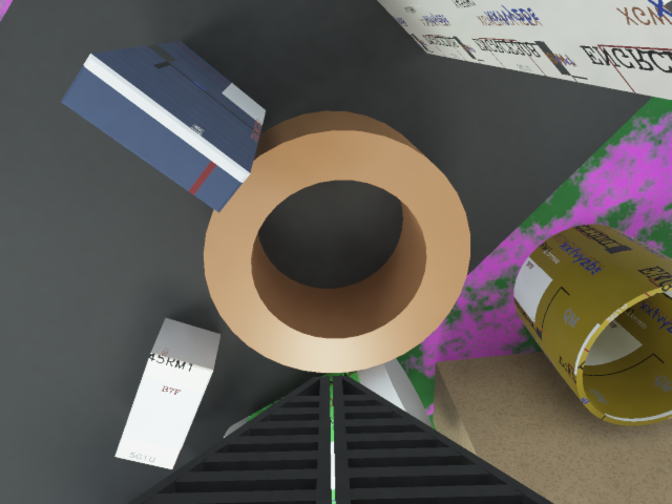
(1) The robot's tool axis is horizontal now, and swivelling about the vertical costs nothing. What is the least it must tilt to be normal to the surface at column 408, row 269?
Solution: ~0 degrees
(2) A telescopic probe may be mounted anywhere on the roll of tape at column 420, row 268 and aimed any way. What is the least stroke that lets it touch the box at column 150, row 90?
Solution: ~4 mm
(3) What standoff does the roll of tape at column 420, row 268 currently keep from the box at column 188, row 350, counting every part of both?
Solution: ~32 mm
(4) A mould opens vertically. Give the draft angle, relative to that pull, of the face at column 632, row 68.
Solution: ~0 degrees
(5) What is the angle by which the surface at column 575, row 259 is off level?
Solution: ~88 degrees
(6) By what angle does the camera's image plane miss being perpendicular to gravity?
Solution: ~25 degrees
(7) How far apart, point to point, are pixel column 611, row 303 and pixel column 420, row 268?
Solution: ~83 mm
